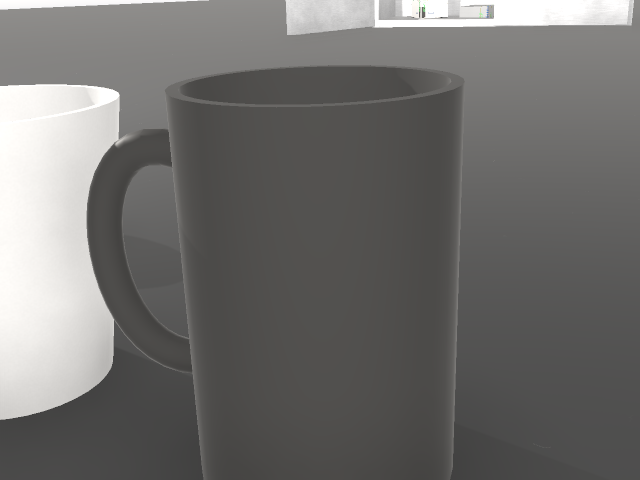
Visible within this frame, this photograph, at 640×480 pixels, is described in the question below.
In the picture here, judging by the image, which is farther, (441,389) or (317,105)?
(441,389)

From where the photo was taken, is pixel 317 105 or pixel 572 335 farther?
pixel 572 335

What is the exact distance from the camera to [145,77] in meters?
1.050

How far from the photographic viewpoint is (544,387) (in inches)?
9.55

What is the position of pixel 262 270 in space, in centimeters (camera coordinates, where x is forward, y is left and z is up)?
(15.9, 1.2, -0.6)

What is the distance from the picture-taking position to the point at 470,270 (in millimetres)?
339

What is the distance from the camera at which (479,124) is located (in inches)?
25.85

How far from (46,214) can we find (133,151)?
1.46 inches

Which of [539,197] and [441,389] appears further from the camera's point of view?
[539,197]

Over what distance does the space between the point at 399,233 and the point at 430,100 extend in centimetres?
2.8

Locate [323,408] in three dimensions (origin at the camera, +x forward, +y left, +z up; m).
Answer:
(0.167, -0.001, -0.037)

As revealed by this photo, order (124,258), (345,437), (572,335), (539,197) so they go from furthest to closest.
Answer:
(539,197), (572,335), (124,258), (345,437)

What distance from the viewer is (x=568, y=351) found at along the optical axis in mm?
265

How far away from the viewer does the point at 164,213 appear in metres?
0.437

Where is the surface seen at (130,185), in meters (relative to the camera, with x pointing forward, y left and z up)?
(0.499, 0.125, 0.036)

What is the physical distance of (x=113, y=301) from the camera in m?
0.217

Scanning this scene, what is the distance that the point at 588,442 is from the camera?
0.214 m

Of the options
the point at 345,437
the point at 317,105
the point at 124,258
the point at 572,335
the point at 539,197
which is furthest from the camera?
the point at 539,197

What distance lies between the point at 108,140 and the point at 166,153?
0.045 metres

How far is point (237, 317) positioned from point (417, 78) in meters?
0.079

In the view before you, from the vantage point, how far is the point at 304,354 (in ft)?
0.536

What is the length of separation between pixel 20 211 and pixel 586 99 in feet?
2.190

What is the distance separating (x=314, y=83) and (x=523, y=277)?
6.35 inches
